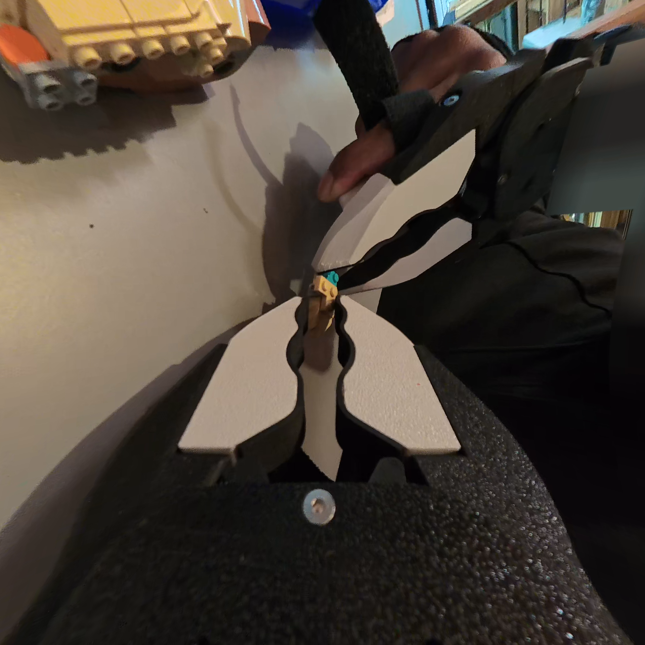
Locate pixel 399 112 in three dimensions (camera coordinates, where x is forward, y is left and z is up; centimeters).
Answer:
(12.5, -3.6, 9.7)

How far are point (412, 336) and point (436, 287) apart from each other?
0.073 m

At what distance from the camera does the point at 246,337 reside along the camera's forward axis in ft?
0.320

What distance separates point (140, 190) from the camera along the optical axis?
0.347ft

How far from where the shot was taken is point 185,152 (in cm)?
12.4

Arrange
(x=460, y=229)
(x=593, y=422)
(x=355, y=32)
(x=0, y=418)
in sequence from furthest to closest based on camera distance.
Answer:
(x=593, y=422)
(x=460, y=229)
(x=355, y=32)
(x=0, y=418)

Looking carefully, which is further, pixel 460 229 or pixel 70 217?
pixel 460 229

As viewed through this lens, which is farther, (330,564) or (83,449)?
(83,449)

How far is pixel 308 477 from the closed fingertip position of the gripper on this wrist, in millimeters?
112

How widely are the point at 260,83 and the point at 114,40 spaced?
0.145 meters

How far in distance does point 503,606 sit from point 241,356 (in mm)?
78

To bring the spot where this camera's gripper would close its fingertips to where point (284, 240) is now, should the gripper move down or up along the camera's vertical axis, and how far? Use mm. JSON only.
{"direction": "up", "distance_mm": 43}

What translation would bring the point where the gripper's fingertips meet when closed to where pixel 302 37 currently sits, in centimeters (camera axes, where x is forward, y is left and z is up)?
(8.7, 1.6, 23.1)

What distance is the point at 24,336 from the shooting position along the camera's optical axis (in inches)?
2.96

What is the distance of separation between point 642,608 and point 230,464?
0.892ft

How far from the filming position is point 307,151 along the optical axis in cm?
21.6

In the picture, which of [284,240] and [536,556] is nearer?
[536,556]

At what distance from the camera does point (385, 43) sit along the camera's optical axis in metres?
0.119

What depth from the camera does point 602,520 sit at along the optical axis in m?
0.190

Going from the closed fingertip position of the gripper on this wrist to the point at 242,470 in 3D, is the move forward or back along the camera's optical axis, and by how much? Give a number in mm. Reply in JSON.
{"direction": "back", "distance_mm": 85}

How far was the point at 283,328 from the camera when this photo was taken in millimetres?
103

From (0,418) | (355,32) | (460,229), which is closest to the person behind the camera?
(0,418)

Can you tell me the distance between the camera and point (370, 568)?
42 millimetres

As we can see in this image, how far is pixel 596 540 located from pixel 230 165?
33.5 centimetres

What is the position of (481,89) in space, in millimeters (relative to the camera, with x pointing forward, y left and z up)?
(106, -62, 91)

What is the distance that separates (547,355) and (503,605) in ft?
1.003

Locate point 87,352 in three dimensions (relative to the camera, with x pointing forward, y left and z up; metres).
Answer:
(0.086, 0.075, -0.009)
